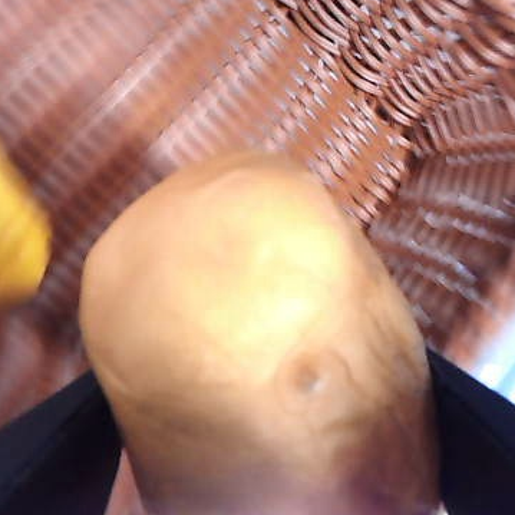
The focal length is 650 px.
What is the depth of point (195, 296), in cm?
9.5
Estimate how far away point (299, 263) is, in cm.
9.8
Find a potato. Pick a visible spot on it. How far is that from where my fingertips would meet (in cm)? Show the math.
Where the fingertips would meet: pixel (272, 373), depth ≈ 13.3 cm
Potato: pixel (254, 342), depth ≈ 9.4 cm
Ahead = object depth − fingertip depth = 9.4 − 13.3 = -3.9 cm
Right of the fingertips ≈ -0.3 cm
Down from the fingertips ≈ -1.2 cm
Total distance = √(ahead² + right² + down²) = √((-3.9)² + (-0.3)² + (-1.2)²) = 4.1 cm
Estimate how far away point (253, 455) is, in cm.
9.8
